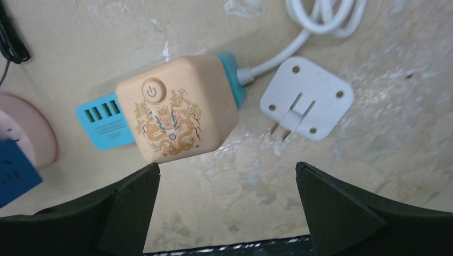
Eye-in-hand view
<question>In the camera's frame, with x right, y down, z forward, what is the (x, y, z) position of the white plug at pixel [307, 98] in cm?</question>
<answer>(6.2, -2.7, 18.9)</answer>
